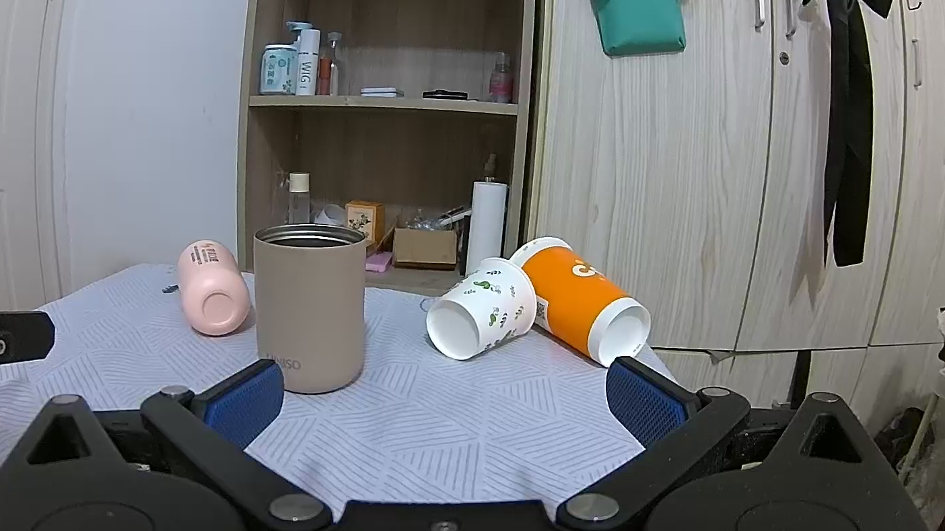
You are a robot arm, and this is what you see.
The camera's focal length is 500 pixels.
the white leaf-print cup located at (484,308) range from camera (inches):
15.4
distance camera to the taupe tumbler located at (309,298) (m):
0.304
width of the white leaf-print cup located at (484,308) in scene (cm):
6.1
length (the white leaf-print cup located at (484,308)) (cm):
9.9
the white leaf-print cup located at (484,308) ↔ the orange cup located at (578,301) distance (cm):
8.6
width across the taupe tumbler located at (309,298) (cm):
7.3
